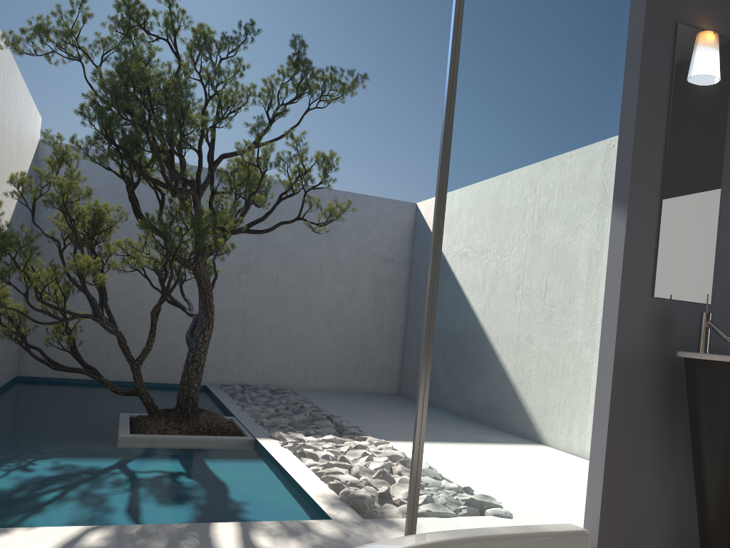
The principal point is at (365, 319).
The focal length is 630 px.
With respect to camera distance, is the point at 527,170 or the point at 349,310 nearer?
the point at 527,170

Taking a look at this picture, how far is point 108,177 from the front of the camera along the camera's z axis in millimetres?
7584

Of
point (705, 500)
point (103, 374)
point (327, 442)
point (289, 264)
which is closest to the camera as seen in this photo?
point (705, 500)

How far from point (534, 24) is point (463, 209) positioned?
899 millimetres

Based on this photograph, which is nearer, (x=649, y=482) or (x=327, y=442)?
(x=649, y=482)

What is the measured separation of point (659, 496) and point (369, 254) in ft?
20.5

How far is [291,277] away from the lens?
842 centimetres

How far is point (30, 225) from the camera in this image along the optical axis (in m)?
7.23

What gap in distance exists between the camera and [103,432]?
15.9ft

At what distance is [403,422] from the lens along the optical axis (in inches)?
255

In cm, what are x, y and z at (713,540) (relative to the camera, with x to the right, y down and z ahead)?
(140, 89, 254)

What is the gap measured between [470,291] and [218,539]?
4.94 feet

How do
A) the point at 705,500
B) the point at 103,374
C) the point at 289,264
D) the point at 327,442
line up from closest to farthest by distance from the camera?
the point at 705,500 → the point at 327,442 → the point at 103,374 → the point at 289,264

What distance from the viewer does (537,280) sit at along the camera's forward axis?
282cm

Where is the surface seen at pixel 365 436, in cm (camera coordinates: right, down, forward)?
(0, 97, 523)

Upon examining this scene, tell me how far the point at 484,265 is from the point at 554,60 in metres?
0.99

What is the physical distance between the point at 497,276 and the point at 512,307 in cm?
16

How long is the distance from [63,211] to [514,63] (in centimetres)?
311

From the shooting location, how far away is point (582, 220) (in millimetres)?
2897

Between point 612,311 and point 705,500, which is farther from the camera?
point 612,311

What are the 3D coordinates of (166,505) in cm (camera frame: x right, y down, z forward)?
(-102, 95, 323)

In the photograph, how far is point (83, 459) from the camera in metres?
4.01

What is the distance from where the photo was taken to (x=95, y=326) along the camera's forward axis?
24.9ft
